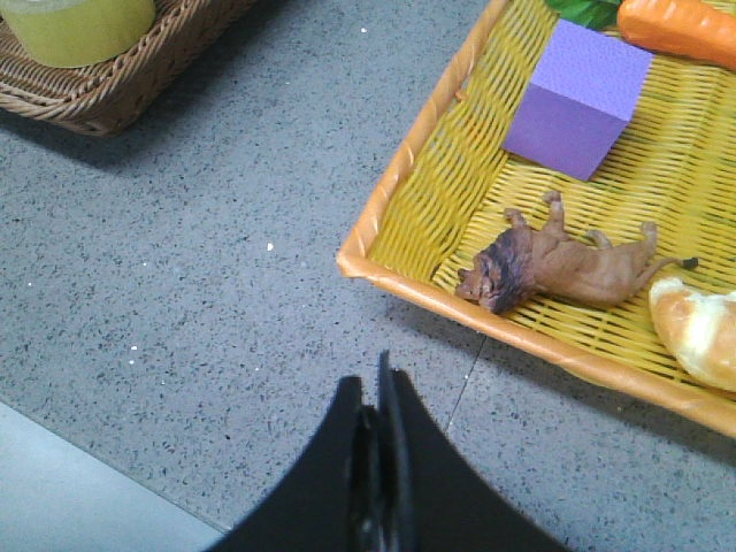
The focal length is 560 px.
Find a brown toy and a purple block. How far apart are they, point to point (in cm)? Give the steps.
Brown toy: at (530, 261), depth ~ 29.8 cm
Purple block: at (579, 102), depth ~ 31.9 cm
Difference across the image ~ 9.5 cm
Depth difference = 31.9 - 29.8 = 2.1 cm
Total distance = sqrt(difference across the image**2 + depth difference**2) = sqrt(9.5**2 + 2.1**2) = 9.7 cm
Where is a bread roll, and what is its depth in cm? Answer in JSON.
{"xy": [694, 322], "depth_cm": 27.1}
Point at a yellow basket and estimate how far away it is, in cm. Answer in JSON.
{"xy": [443, 192], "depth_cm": 33.2}
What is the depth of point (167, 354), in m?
0.328
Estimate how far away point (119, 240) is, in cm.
37.4
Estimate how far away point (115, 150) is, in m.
0.419
